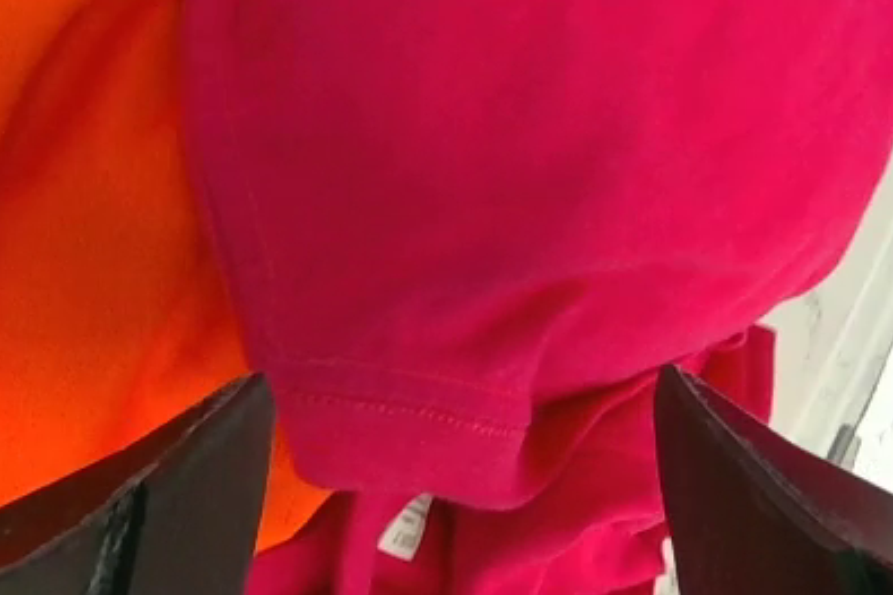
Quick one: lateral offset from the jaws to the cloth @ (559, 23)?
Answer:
1.9cm to the right
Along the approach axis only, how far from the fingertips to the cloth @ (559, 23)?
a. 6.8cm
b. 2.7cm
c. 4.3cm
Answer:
a
